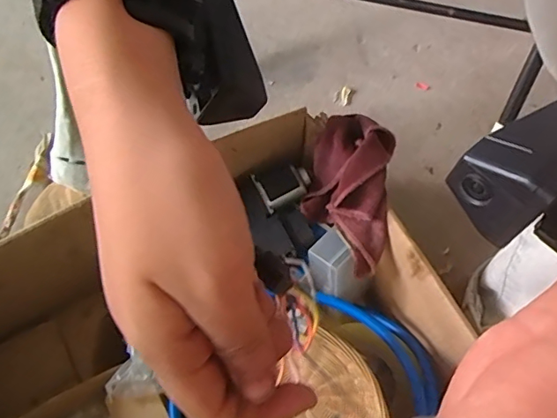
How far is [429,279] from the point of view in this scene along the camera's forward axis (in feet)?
1.559

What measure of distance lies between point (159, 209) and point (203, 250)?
0.058ft

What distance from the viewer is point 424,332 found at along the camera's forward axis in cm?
53.5

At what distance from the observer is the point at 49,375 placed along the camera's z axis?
567 mm

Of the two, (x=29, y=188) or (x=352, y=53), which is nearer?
(x=29, y=188)

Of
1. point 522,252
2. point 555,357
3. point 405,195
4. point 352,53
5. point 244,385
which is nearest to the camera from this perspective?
point 555,357

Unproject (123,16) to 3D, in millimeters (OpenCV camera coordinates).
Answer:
(-51, -64, 159)

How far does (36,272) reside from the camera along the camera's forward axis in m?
0.516

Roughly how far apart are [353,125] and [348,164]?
55mm

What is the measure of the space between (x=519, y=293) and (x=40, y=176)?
59.3cm

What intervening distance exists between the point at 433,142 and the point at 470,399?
0.667 metres

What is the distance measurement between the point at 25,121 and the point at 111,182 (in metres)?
0.676

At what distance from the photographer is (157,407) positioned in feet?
1.666

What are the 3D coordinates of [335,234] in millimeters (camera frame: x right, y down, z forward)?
(60, 27, 529)

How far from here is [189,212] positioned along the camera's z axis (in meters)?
0.145

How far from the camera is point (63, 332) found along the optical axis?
1.927ft

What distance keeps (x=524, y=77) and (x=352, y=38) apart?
0.263 m

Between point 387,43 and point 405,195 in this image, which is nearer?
point 405,195

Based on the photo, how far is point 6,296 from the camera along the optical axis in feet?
1.697

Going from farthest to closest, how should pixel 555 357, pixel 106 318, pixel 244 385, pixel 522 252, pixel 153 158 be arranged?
pixel 106 318 → pixel 522 252 → pixel 244 385 → pixel 153 158 → pixel 555 357

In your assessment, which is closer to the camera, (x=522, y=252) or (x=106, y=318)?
(x=522, y=252)

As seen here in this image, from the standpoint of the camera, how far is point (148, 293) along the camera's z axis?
0.149 m

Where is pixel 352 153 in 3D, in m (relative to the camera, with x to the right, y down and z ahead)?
(0.076, -0.056, 0.510)
